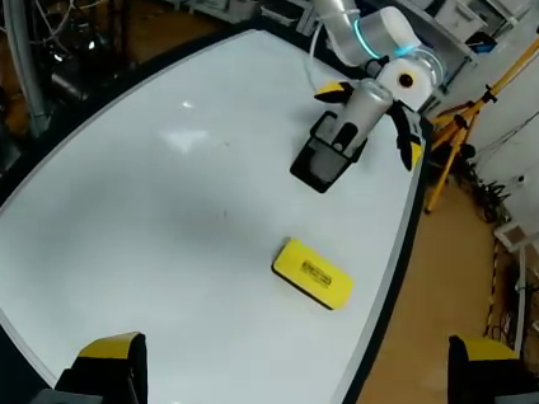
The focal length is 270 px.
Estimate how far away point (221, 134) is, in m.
0.42
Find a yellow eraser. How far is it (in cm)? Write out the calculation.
Location: (298, 262)
Opposite edges: (280, 252), (348, 299)
Apparent size = sqrt((348 - 280)^2 + (299 - 252)^2) = 83 px
Physical size: about 11.2 cm
Depth = focal length * physical size / apparent size = 270 * 11.2 / 83 = 36.4 cm
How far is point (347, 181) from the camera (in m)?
0.48
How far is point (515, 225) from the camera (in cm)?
196.2
